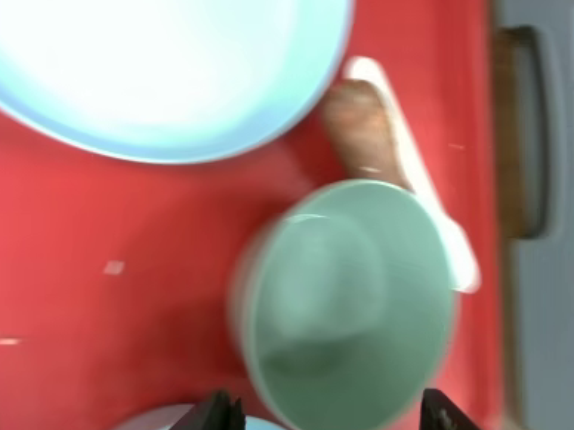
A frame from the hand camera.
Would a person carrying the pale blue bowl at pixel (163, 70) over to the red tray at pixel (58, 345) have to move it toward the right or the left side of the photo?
left

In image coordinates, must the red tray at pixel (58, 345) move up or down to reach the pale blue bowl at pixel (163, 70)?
up

